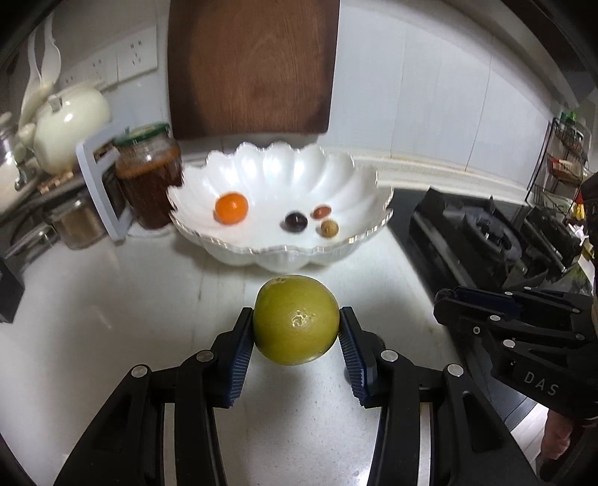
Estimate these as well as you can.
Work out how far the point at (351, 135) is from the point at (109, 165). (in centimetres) It's about 42 centimetres.
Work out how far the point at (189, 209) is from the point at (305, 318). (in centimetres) It's about 23 centimetres.
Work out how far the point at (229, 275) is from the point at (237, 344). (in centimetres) It's about 17 centimetres.
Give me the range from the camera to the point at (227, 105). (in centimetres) I'd say 30 centimetres.
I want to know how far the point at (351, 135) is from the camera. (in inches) I'd estimate 16 inches.
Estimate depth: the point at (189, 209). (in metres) 0.27 metres, roughly.
